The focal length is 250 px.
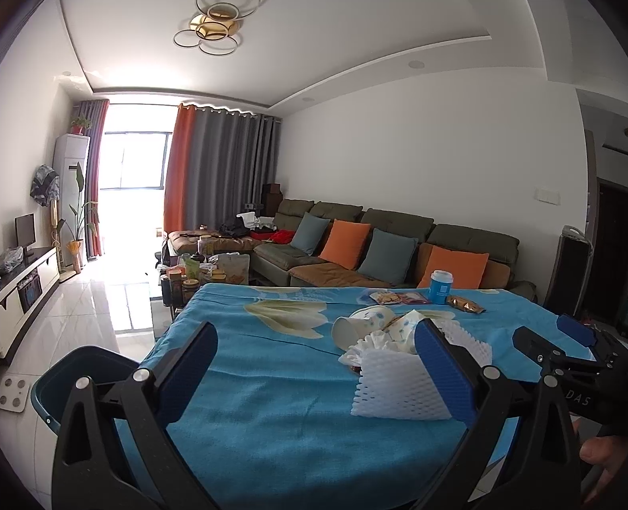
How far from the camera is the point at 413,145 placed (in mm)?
1980

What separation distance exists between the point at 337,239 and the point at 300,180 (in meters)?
1.574

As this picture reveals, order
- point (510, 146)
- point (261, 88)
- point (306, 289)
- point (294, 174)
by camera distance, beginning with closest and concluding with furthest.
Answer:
point (306, 289), point (510, 146), point (261, 88), point (294, 174)

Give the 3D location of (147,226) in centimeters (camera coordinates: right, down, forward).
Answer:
(-258.2, -43.5, 314.7)

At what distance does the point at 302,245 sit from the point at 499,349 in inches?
86.43

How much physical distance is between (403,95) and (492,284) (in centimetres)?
198.1

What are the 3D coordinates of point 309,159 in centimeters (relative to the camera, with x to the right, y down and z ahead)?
(-6.7, -132.6, 322.3)

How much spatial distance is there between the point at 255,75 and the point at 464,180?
8.363 feet

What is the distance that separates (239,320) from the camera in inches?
15.25

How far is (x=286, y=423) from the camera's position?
19.9cm

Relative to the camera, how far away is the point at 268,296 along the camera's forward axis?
1.654ft

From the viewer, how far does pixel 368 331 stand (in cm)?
33.1

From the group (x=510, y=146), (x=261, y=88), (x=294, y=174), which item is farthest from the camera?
(x=294, y=174)

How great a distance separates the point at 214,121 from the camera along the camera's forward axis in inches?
123.24

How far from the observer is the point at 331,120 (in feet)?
9.347

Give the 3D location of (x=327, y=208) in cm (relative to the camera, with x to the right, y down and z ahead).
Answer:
(14.9, -49.6, 259.7)

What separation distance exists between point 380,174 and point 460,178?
86.1 cm

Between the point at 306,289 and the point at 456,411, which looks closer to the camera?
the point at 456,411

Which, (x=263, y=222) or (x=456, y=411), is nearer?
(x=456, y=411)

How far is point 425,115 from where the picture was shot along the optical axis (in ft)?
6.024

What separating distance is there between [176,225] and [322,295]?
11.136ft

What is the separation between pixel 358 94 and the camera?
2459 mm
